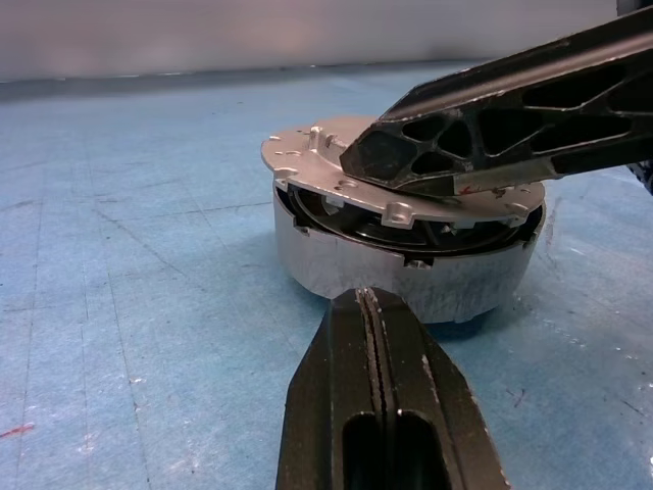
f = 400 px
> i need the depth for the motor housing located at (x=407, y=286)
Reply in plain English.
The camera is separated from the motor housing located at (x=407, y=286) by 11.0 cm.
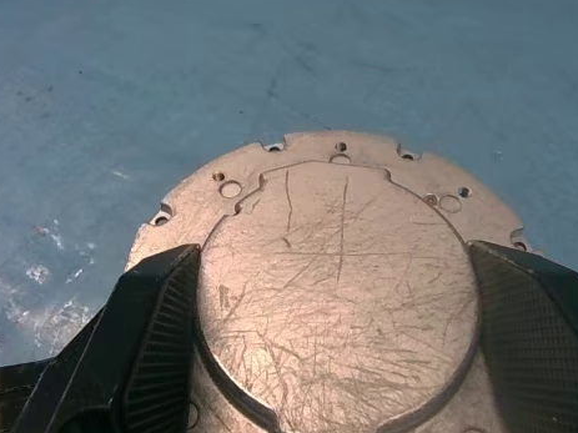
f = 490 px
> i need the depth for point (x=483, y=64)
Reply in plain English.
The camera is separated from point (x=483, y=64) by 23.2 cm.
